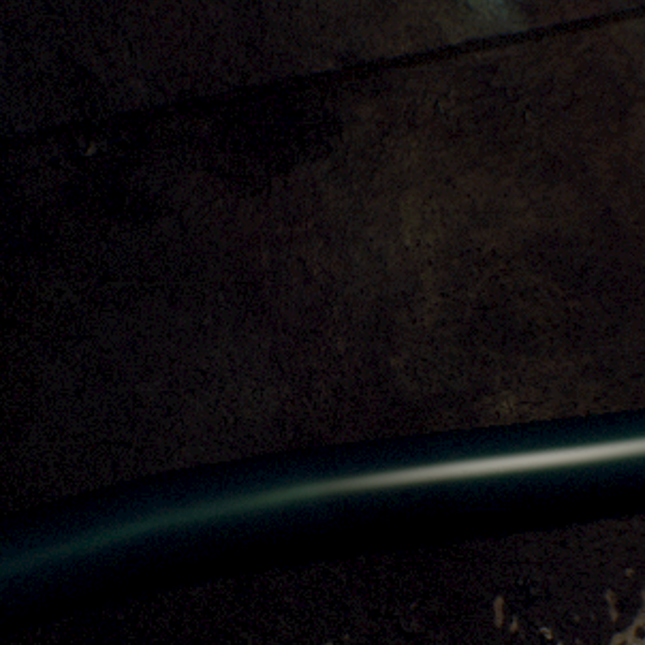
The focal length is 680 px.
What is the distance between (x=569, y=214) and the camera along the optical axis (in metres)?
1.28

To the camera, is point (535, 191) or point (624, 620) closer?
point (624, 620)

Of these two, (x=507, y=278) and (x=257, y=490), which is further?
(x=507, y=278)

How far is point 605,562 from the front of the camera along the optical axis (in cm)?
106

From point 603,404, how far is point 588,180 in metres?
0.43

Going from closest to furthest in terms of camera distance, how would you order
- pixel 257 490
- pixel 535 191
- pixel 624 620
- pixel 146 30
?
pixel 257 490 → pixel 624 620 → pixel 146 30 → pixel 535 191

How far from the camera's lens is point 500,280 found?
1.21m

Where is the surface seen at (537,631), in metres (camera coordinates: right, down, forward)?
(0.32, 0.47, 1.00)

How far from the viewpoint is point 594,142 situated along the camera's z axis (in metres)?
1.35

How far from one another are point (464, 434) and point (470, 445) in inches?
0.9

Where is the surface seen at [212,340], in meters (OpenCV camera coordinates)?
(-0.17, 0.03, 1.06)

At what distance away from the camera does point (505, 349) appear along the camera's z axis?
3.82 ft

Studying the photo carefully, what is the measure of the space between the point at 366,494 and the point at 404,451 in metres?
0.09

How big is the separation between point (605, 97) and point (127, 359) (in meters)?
1.04

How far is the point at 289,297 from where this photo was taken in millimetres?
1106

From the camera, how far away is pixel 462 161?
4.15 ft

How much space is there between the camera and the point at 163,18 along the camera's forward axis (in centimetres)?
117

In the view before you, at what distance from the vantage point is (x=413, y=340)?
1.13m

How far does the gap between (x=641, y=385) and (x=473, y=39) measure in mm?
706

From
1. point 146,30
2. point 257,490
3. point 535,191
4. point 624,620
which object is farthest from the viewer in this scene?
point 535,191

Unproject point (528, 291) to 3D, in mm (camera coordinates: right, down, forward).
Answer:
(360, -48, 1213)

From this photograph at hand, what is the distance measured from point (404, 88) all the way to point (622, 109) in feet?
1.50
